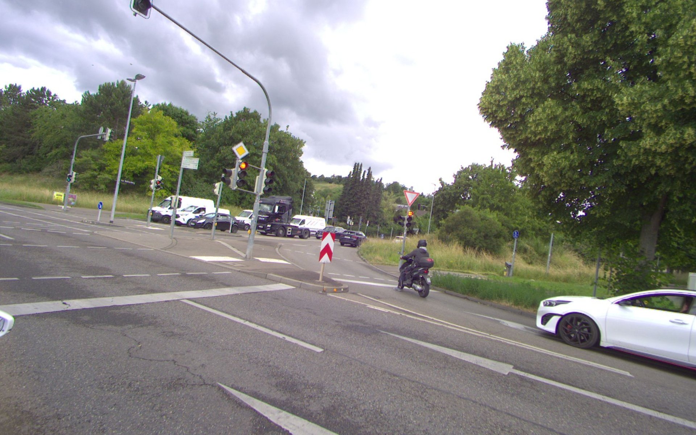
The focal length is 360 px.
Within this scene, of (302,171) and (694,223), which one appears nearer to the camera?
(694,223)

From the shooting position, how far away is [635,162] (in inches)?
325

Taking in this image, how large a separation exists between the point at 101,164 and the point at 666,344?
176 ft

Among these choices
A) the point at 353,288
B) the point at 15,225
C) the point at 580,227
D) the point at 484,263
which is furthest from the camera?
the point at 484,263

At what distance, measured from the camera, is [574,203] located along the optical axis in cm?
1218

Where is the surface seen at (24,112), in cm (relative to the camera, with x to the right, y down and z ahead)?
(-4953, -1678, 5445)

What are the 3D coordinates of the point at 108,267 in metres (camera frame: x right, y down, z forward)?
(-5.21, 0.84, 7.72)

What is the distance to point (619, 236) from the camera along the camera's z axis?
11.5 metres

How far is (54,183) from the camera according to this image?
157ft

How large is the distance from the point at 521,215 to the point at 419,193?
19.8 metres

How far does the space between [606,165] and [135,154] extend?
52.6 m

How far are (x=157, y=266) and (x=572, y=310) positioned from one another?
915 centimetres

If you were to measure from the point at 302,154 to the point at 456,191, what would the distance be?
3138 centimetres

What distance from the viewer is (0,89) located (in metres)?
69.2

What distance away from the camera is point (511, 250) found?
28.9 m

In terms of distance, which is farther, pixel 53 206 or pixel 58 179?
pixel 58 179

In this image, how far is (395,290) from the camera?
11.1 meters

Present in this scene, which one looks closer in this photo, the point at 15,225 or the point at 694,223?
the point at 694,223

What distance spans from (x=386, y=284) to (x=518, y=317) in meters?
4.25

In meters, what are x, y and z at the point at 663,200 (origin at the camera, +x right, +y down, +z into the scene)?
(8.60, -0.71, 9.80)

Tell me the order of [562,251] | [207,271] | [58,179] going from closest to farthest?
1. [207,271]
2. [562,251]
3. [58,179]

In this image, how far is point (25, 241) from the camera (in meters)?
9.75

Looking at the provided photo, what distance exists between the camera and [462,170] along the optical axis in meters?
47.0
